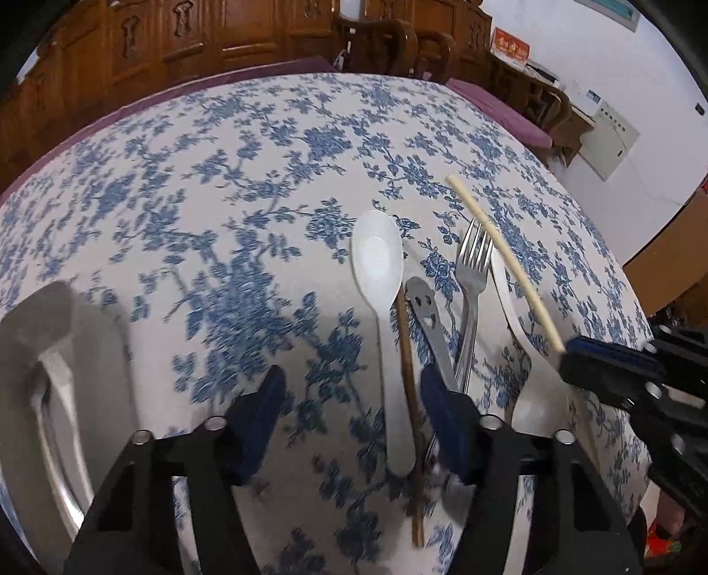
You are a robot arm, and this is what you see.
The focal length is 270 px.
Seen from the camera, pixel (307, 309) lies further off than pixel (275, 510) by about 54 mm.
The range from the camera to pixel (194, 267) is 156 mm.
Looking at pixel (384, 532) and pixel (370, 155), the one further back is pixel (370, 155).
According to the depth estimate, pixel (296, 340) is 146 mm from the camera.
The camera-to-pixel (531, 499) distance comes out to 113 mm.
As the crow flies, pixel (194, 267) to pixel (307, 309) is 83 mm.
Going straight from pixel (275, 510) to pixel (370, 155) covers 286 mm.
